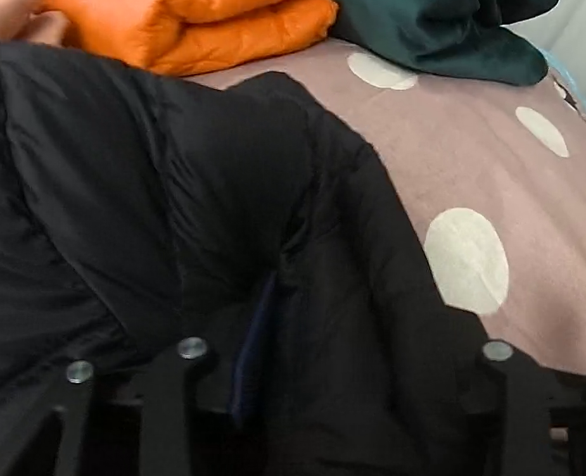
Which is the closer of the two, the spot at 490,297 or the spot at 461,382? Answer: spot at 461,382
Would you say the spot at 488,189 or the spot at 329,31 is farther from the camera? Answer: spot at 329,31
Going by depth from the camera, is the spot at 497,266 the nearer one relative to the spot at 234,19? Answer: Yes.
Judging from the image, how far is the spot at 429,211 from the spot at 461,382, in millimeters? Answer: 176
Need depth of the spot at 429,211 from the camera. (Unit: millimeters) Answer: 234
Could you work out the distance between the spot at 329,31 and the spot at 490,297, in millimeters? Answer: 300
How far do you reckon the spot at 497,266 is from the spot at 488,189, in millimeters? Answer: 62
